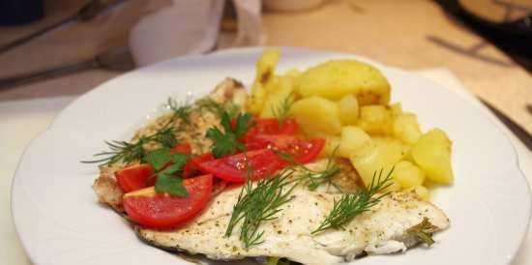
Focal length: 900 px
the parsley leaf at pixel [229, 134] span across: 2.9 centimetres.
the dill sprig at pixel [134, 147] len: 5.3 centimetres.
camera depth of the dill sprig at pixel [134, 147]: 48.8 centimetres.
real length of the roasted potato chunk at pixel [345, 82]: 5.1 centimetres.
